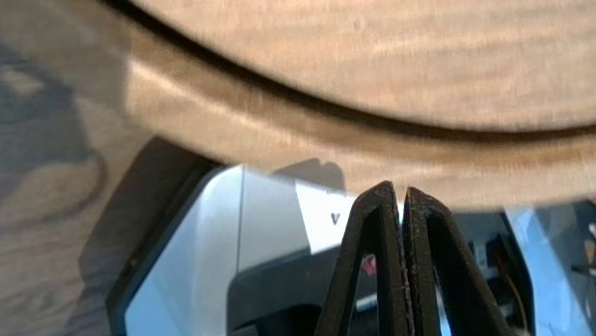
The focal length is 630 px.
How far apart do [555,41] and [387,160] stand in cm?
5.9

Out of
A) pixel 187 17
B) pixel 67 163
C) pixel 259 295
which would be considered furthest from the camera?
pixel 67 163

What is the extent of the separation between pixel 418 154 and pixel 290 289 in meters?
0.405

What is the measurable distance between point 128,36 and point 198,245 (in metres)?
0.384

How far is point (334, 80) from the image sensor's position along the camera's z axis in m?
0.157

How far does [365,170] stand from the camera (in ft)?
0.529

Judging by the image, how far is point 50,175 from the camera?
708 millimetres

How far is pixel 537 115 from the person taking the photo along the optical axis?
17.5 centimetres

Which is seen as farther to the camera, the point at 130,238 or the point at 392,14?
the point at 130,238

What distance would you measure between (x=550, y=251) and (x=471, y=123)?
0.484 metres

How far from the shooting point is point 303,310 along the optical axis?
612 millimetres

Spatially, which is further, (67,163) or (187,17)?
(67,163)

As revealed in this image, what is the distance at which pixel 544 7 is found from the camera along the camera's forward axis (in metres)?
0.167

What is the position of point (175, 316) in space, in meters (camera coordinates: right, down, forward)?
(-0.104, 0.126, 0.532)

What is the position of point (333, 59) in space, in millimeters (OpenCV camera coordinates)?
(9, -26, 156)

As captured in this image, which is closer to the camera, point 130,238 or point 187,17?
point 187,17

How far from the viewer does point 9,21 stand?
131 mm

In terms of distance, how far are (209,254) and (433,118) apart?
1.232 ft

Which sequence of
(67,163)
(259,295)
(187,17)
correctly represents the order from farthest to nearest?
(67,163), (259,295), (187,17)

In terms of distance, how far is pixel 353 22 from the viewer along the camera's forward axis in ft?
0.509

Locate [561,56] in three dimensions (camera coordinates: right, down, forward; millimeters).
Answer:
(74, -31, 173)

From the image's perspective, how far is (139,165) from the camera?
0.731m

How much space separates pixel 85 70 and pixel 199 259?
1.282ft
